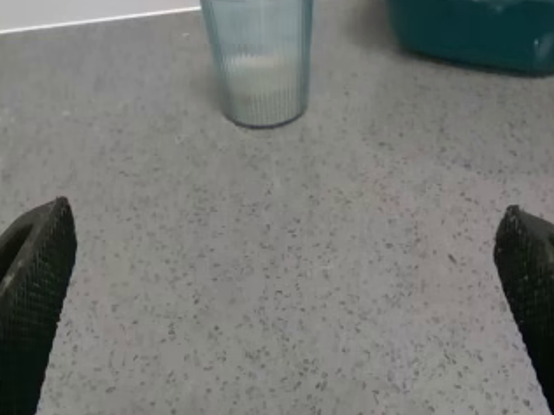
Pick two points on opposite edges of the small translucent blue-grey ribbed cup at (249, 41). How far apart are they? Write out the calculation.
Actual size ≈ 7.3 cm
Endpoints: (209, 41), (309, 41)
Size in pixels = 309 - 209 = 100 px
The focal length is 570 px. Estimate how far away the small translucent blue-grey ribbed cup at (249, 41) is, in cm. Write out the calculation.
Distance from the camera = focal length * actual size / size in pixels = 570 * 7.3 / 100 = 41.6 cm
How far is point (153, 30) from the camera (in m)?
0.61
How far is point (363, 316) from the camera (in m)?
0.32
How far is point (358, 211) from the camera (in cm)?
37.8
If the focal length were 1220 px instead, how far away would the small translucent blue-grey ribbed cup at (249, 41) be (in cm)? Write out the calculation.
Distance from the camera = focal length * actual size / size in pixels = 1220 * 7.3 / 100 = 89.1 cm
